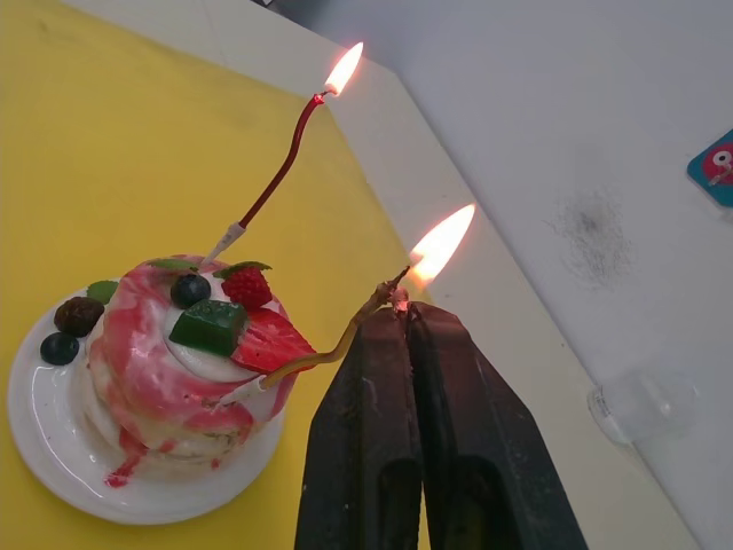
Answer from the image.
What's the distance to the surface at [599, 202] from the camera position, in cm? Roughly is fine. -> Approx. 58 cm.
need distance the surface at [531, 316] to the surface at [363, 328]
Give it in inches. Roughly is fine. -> Approx. 21 in.
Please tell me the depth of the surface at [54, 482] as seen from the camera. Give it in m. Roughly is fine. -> Approx. 0.17 m.
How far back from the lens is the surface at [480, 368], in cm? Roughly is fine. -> Approx. 7 cm.
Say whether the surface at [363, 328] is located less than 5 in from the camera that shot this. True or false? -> True.
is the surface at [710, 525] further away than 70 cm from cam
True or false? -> False.
